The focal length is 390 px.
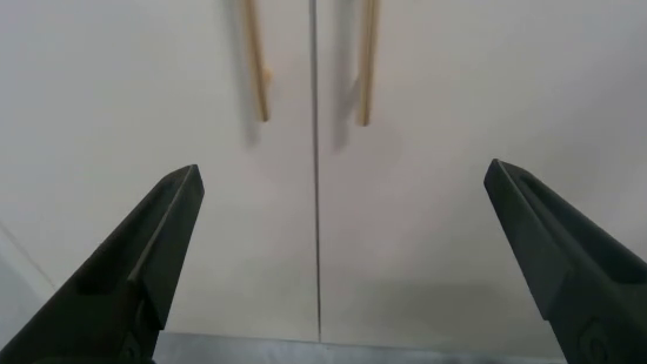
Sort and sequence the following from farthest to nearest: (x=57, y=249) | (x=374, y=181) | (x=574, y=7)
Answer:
(x=57, y=249) → (x=374, y=181) → (x=574, y=7)

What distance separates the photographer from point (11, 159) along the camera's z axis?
38.3 cm

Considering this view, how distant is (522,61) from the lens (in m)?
0.296

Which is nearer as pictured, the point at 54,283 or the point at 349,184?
the point at 349,184

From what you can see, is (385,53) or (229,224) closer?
(385,53)

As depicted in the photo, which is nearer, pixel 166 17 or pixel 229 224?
pixel 166 17

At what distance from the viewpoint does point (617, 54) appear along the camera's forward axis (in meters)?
0.290

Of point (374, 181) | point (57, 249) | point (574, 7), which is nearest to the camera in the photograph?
point (574, 7)

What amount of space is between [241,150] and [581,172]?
32.7 centimetres

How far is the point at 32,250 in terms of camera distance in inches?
19.32

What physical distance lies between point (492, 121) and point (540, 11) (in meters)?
0.093

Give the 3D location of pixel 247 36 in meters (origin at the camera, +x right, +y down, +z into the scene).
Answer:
(-0.055, -0.105, 0.278)

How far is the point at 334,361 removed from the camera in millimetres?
772

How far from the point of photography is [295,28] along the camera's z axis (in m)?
0.285

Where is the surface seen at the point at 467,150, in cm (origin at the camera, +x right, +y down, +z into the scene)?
(13.4, -2.9, 35.8)

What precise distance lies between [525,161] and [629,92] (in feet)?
0.308

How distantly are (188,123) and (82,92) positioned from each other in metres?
0.092

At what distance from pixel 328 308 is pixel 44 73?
44.8cm

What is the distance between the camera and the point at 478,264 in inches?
18.82

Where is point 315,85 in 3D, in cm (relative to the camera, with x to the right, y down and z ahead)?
(-0.6, -8.0, 31.7)

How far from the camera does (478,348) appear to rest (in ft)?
2.117

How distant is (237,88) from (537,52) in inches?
9.28

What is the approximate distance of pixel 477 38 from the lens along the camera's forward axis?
0.936 ft
